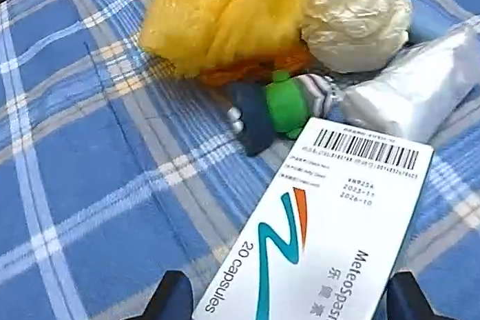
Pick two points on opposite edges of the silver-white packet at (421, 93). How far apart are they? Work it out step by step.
True size ≈ 3.4 cm
Edge pixels: (399, 57), (441, 125)
Size in the image = √((441 - 399)² + (125 - 57)²) = 80 px
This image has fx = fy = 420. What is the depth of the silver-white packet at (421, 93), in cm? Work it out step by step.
Distance = focal length × true size / size in the image = 420 × 3.4 / 80 = 17.9 cm
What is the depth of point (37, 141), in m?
0.189
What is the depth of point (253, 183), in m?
0.170
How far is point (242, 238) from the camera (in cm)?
13.1
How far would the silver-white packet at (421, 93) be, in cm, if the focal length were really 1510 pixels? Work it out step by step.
Distance = focal length × true size / size in the image = 1510 × 3.4 / 80 = 64.2 cm
